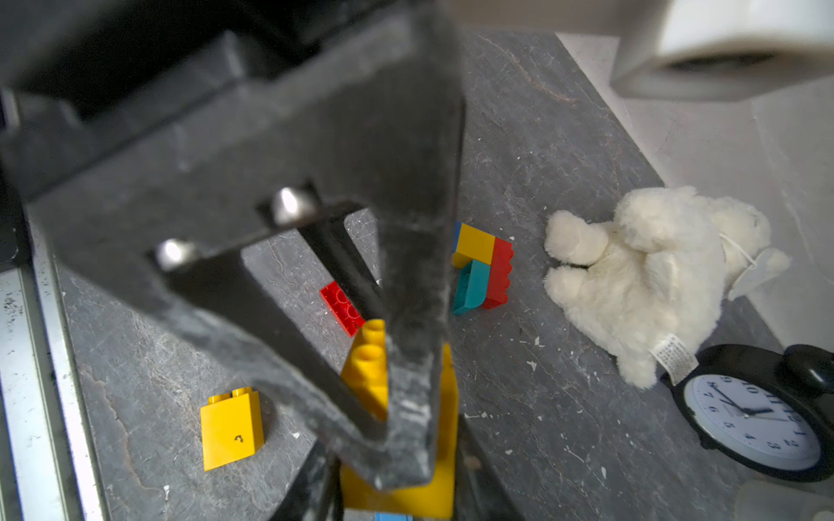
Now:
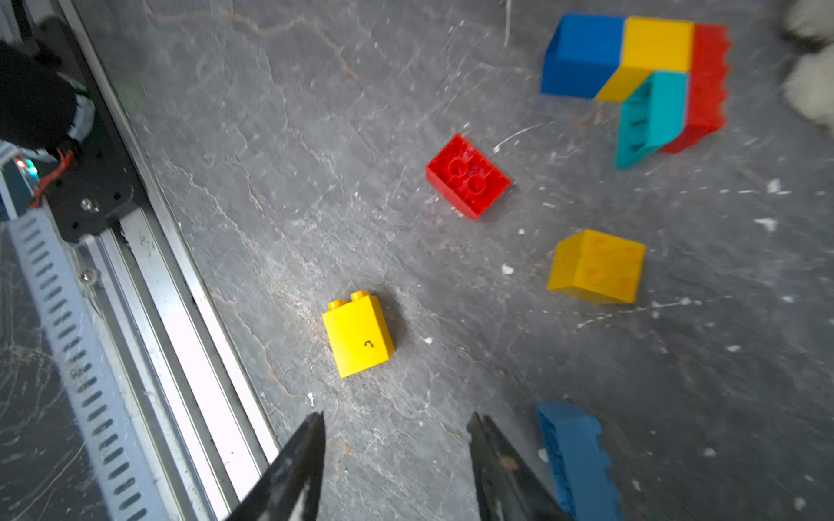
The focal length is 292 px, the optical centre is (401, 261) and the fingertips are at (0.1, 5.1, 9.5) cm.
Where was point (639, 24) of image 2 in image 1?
[468, 228]
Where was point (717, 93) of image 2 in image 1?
[504, 282]
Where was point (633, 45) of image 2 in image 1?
[463, 241]
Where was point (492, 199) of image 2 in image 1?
[362, 325]
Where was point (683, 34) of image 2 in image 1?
[489, 241]
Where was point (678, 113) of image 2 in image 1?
[483, 290]
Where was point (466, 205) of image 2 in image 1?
[344, 325]
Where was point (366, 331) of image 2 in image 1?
[239, 426]
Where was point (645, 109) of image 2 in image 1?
[467, 281]
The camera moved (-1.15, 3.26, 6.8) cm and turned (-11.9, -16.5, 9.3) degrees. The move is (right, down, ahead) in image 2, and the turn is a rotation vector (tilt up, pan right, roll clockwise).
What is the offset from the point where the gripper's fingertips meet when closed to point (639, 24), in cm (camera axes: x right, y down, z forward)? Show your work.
In image 1: (468, 228)
Lens distortion: small, but non-square pixels can throw off triangulation
Depth by eye ≈ 17.5 cm
Right of the camera ≈ 14.3 cm
Down from the camera ≈ -13.3 cm
Offset = (right, down, depth) - fingertips = (14.3, -13.3, 17.5) - (0.1, 5.1, 9.5) = (14.2, -18.4, 8.0) cm
Between the fingers? no
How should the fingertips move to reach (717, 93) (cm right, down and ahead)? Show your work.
In image 1: (504, 282)
Lens distortion: small
Corrected for the turn = (504, 282) rotated by (11.9, 16.5, -9.3) degrees = (612, 191)
Shift in x = 612 - 717 = -105 px
Pixels from centre = 612 - 401 = 211 px
Depth = (focal length × move right - pixels from centre × move ahead) / shift = (292 × (-1.15) - 211 × 6.8) / (-105) = (-335.8 - 1434.8) / (-105) = -1770.6 / (-105) = 16.9 cm
Right of the camera ≈ 18.4 cm
Down from the camera ≈ -9.1 cm
Offset = (right, down, depth) - fingertips = (18.4, -9.1, 16.9) - (0.1, 5.1, 9.5) = (18.3, -14.2, 7.4) cm
Between the fingers? no
